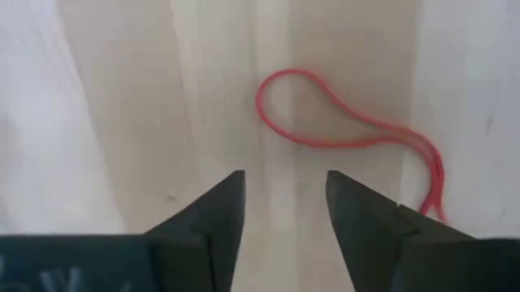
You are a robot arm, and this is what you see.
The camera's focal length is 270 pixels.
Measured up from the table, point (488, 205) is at 0.000 m.
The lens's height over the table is 0.110 m.
